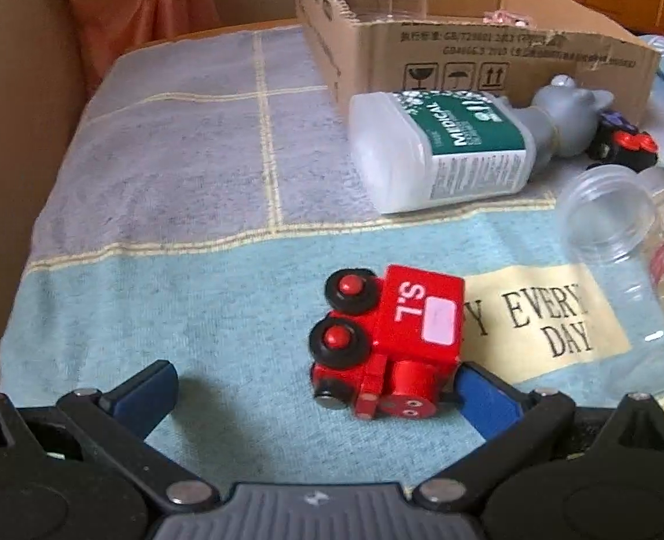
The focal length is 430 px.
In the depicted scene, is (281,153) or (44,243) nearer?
(44,243)

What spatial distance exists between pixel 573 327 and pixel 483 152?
91 mm

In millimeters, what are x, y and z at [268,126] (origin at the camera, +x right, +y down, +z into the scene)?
(-41, -92, 265)

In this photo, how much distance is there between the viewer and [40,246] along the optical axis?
194mm

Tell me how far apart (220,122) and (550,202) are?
213mm

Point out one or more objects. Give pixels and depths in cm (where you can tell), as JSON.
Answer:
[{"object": "red toy train", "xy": [393, 340], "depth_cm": 12.8}, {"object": "white medical bottle", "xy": [443, 152], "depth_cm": 18.5}, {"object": "empty clear jar", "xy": [611, 245]}]

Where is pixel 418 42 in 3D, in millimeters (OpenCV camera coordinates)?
(47, -120, 203)

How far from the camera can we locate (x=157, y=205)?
0.703ft

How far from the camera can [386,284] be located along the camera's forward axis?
0.459 ft

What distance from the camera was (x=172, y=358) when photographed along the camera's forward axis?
0.522 feet

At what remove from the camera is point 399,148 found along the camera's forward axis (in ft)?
0.600

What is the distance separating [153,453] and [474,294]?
0.148m

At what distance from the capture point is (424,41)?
203 millimetres

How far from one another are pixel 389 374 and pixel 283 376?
0.149ft

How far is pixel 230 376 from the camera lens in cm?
15.6

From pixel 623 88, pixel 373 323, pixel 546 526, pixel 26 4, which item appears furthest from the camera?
pixel 26 4

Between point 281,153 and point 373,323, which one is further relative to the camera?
point 281,153

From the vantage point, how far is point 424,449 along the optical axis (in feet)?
0.452
